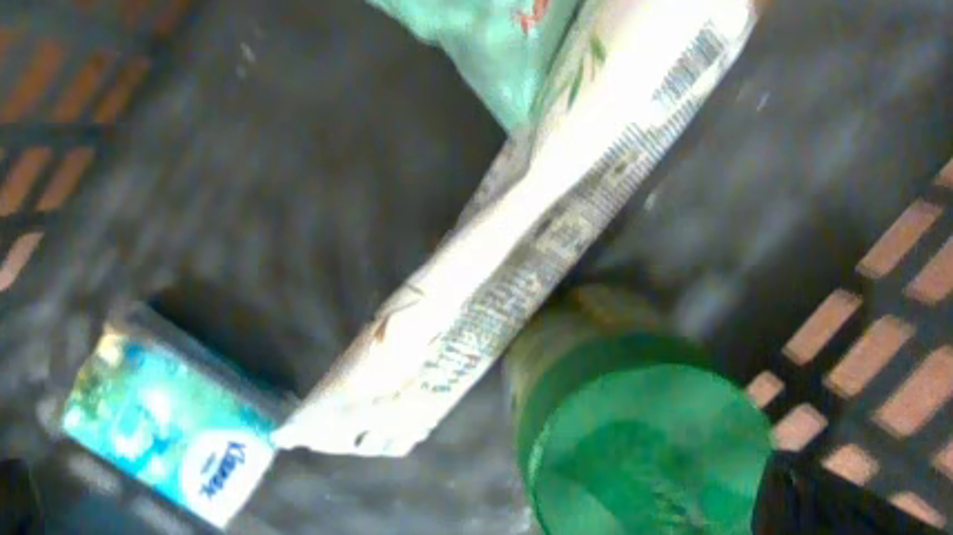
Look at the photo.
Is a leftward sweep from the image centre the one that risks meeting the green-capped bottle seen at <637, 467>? No.
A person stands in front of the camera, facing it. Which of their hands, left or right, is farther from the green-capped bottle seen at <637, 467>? Right.
